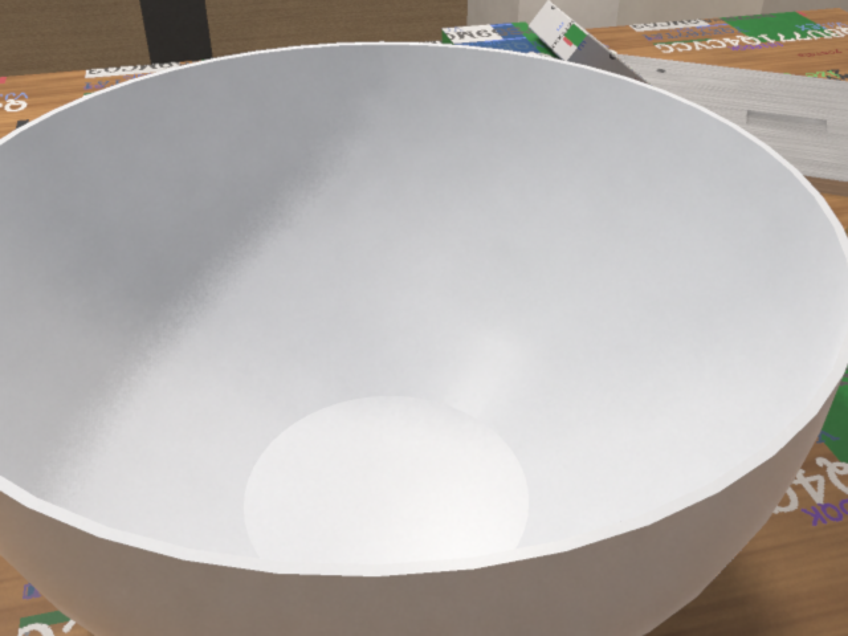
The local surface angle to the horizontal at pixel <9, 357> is 65°.
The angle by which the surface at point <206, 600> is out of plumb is 1°.
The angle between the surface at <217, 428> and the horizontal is 33°.
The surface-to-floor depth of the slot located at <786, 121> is 0.3 centimeters.
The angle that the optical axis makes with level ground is 37°.
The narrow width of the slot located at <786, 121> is 2.2 centimeters.
